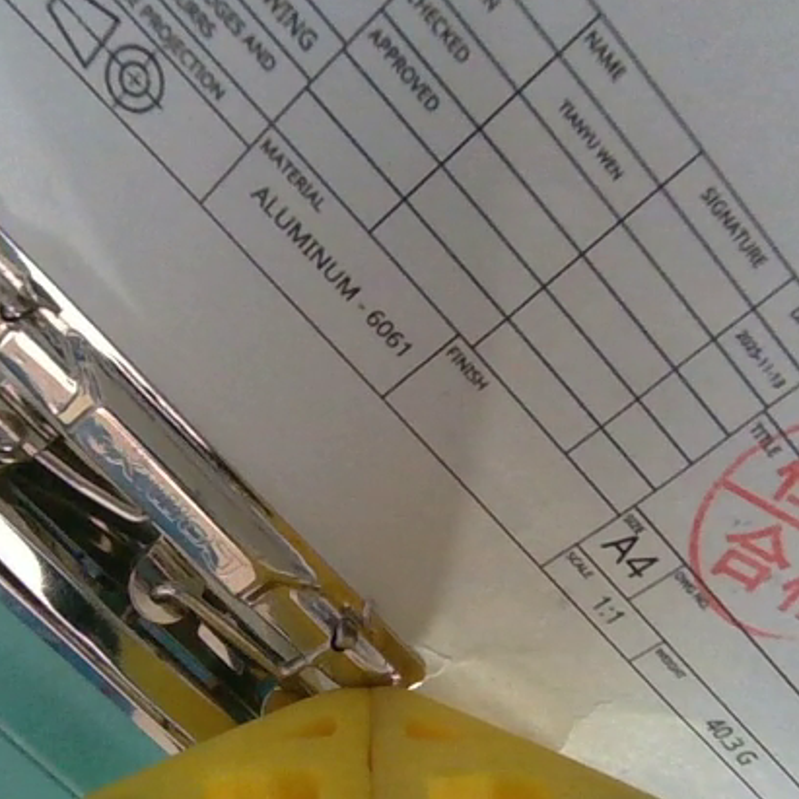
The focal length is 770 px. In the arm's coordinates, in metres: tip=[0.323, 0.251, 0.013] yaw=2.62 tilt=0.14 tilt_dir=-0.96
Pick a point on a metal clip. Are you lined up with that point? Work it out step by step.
Metal clip: pixel (98, 459)
Spot straight below the gripper: (374, 730)
Error right in the image ≈ -0.030 m
Error up in the image ≈ 0.036 m
Image right, in the arm's axes = (cos(yaw), sin(yaw)) = (cos(2.62), sin(2.62)) = (-0.867, 0.498)
Image up, in the arm's axes = (-sin(yaw), cos(yaw)) = (-0.498, -0.867)
Move = error right × image right + error up × image up = -0.030 × (-0.867, 0.498) + 0.036 × (-0.498, -0.867) = (0.008, -0.046) m
Goal = tip + move = (0.323, 0.251) + (0.008, -0.046) = (0.331, 0.205) m
Distance to move = √(0.008² + (-0.046)²) = 0.047 m
Lined up (within 0.02 m)? 0.047 ≥ 0.02, so no
